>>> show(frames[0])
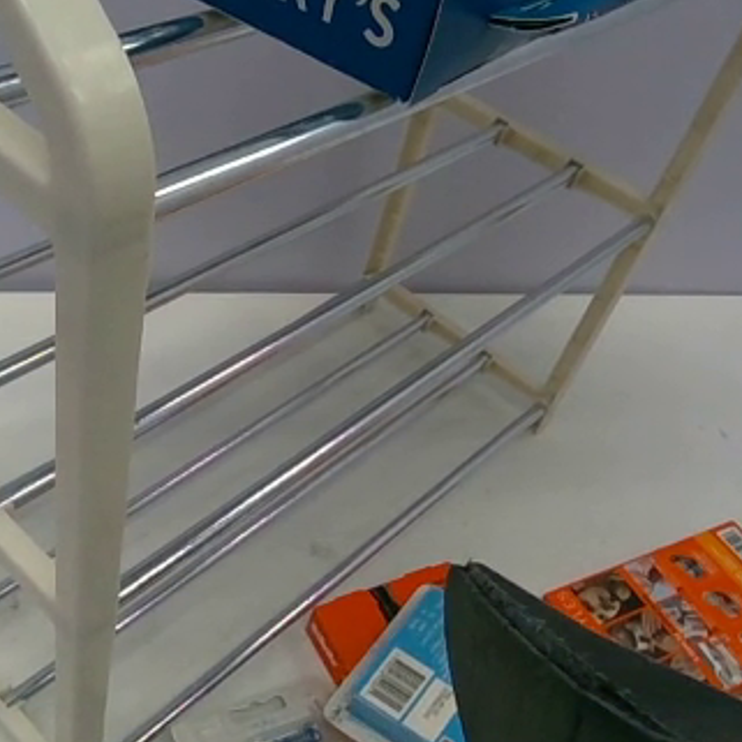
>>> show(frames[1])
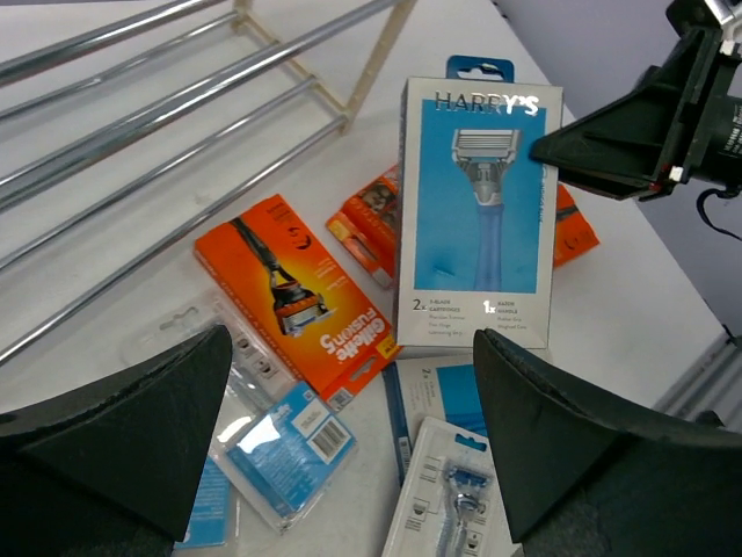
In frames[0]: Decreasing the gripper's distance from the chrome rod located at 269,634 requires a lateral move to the right.
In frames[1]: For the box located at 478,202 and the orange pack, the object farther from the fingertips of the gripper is the orange pack.
